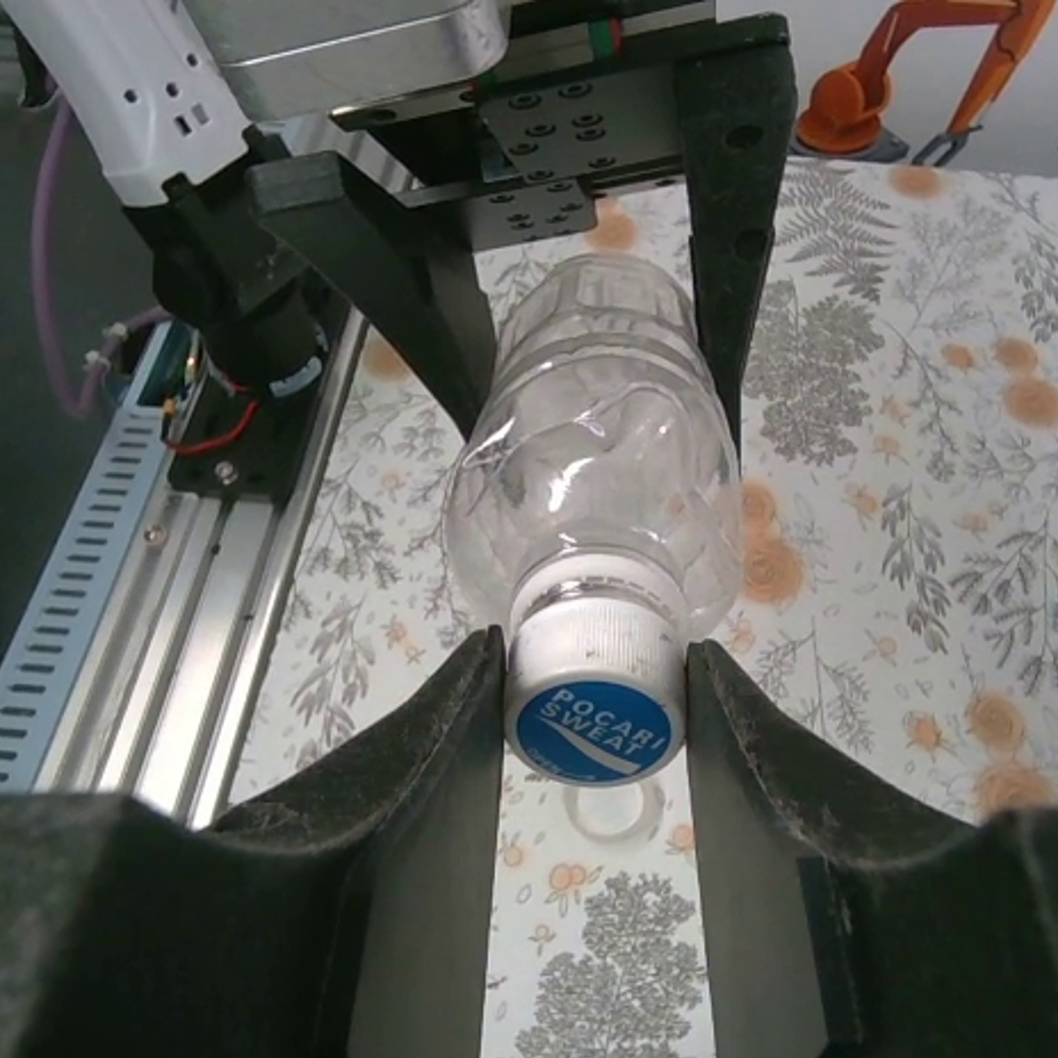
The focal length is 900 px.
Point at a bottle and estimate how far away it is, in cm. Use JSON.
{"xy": [591, 534], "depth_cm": 16.6}
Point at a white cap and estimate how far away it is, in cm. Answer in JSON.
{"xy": [596, 660], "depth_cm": 13.6}
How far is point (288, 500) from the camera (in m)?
0.51
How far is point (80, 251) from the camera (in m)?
0.61
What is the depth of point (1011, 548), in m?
0.51
